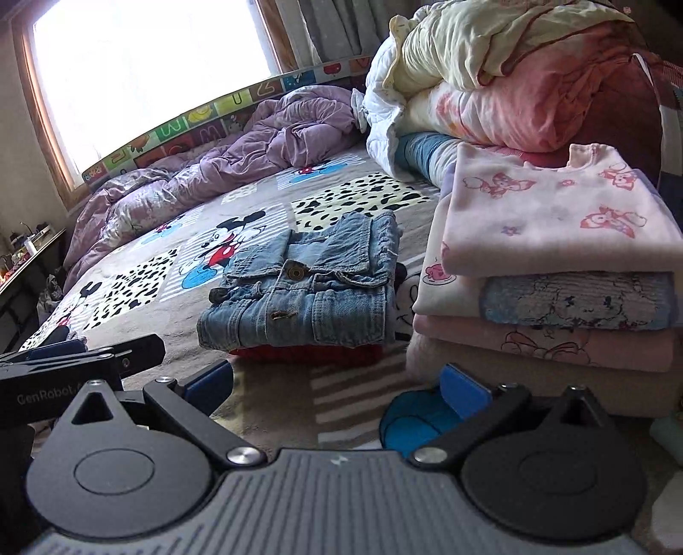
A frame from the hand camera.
Prompt: What's the range from the camera to the folded red garment at (307, 354)?
A) 18.9 in B) 13.0 in
Response: B

Prompt: For this image, determine the depth of the point at (313, 374).
A) 13.4 in B) 7.2 in
Response: A

Prompt: What is the direct line distance between the point at (312, 178) and the folded red garment at (307, 354)?
A) 83.3 in B) 50.8 in C) 31.0 in
Response: C

Prompt: distance from camera to the point at (567, 306)?
A) 5.8 in B) 3.8 in C) 13.8 in D) 9.0 in
Response: A

Prompt: For this image, is the point at (312, 178) less than 70 in away from the camera?
A) Yes B) No
Response: A

Prompt: depth check: the point at (372, 124) vs the point at (472, 88), which is farther
A) the point at (372, 124) B) the point at (472, 88)
Response: A

Prompt: The point at (91, 328) or the point at (510, 312): which one is farther away from the camera?
A) the point at (91, 328) B) the point at (510, 312)
Response: A

Prompt: What's the 3D distance the point at (510, 312) to the point at (372, 124)?
A) 69.3 in B) 36.0 in
Response: B

